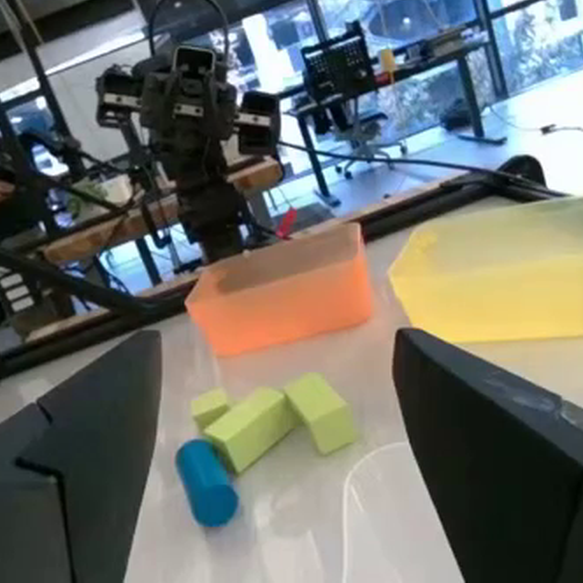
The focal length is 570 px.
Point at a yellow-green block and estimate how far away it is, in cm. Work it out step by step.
Pixel: (320, 408)
Opposite edges: (302, 376), (343, 446)
Size in the image = sqrt((343 - 302)^2 + (446 - 376)^2) = 81 px
Actual size: about 6.1 cm
Depth = focal length * actual size / size in the image = 570 * 6.1 / 81 = 42.9 cm
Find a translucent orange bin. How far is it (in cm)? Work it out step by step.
Pixel: (281, 294)
Opposite edges: (194, 320), (366, 269)
Size in the image = sqrt((366 - 194)^2 + (320 - 269)^2) = 179 px
Actual size: about 17.6 cm
Depth = focal length * actual size / size in the image = 570 * 17.6 / 179 = 56.0 cm
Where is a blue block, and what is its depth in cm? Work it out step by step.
Pixel: (202, 475)
Opposite edges: (187, 491), (227, 474)
Size in the image = sqrt((227 - 187)^2 + (491 - 474)^2) = 43 px
Actual size: about 2.8 cm
Depth = focal length * actual size / size in the image = 570 * 2.8 / 43 = 37.1 cm
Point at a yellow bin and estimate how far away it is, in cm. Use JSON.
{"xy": [539, 269], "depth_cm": 40.3}
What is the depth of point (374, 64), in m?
4.220
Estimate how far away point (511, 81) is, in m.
4.278
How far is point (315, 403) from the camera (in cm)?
40.4
